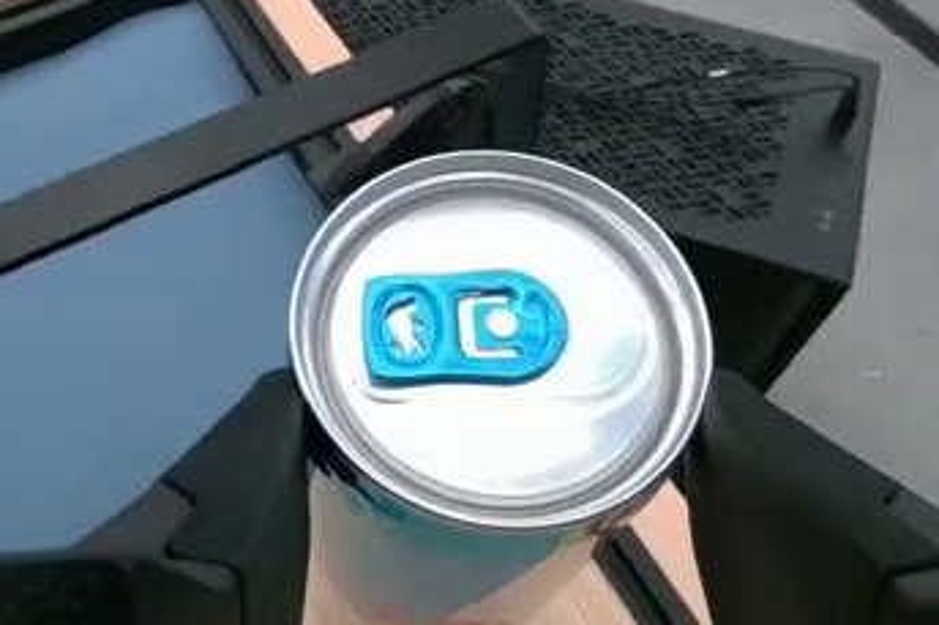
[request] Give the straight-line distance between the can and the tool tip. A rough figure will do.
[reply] about 1 centimetre
